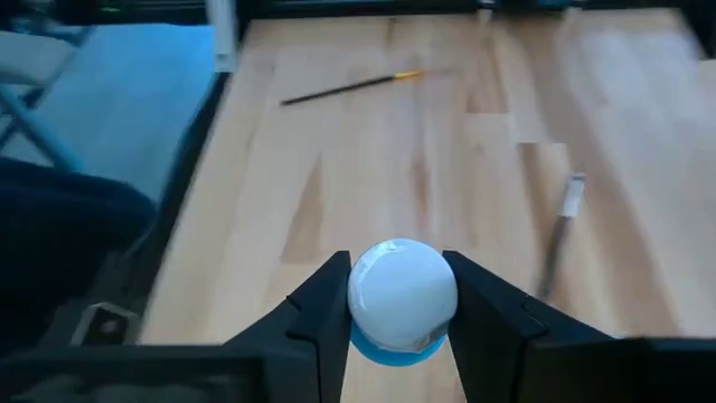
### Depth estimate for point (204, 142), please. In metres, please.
0.384 m or so.

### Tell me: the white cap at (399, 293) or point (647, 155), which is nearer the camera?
The white cap at (399, 293) is closer to the camera.

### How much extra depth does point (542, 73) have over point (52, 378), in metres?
My estimate is 0.370 m.

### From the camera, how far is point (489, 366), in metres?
Roughly 0.071 m.

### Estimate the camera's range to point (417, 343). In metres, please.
Around 0.086 m.

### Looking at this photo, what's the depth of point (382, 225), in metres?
The camera is 0.317 m from point (382, 225).

